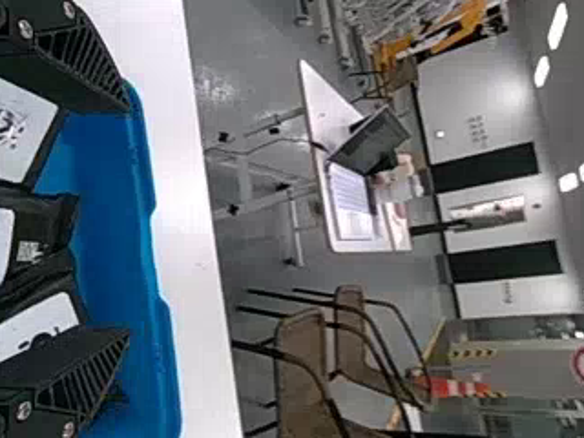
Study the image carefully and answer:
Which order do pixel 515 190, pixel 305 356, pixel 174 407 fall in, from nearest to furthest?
pixel 174 407 → pixel 305 356 → pixel 515 190

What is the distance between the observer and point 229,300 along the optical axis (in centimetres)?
181.4

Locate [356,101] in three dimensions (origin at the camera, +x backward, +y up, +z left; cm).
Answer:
(-442.8, 130.8, -71.4)

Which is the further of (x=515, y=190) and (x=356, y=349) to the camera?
(x=515, y=190)

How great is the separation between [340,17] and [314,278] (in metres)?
3.081

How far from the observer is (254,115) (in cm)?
236.7

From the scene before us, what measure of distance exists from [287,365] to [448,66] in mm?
8537

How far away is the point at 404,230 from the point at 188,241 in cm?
167.6

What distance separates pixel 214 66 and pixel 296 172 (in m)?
1.001

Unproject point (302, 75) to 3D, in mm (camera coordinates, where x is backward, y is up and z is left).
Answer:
(-1199, 434, -29)

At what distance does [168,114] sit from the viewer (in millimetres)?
506

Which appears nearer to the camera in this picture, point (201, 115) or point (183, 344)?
point (183, 344)

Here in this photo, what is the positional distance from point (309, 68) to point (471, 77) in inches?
322.45

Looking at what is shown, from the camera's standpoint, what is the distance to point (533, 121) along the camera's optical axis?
7878 mm

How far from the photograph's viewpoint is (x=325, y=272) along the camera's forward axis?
2.924 metres

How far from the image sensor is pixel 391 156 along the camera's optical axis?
4.828 ft

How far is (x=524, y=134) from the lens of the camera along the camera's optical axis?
7.953m

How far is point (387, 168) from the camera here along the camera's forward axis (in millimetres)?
1501

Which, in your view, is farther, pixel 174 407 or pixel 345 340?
pixel 345 340

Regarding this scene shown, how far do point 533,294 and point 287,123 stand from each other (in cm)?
776.7

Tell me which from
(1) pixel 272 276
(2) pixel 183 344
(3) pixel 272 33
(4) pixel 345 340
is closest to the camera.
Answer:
(2) pixel 183 344

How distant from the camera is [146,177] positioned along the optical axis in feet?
1.139

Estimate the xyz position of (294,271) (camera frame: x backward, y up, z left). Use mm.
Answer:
(-2469, -323, -14)
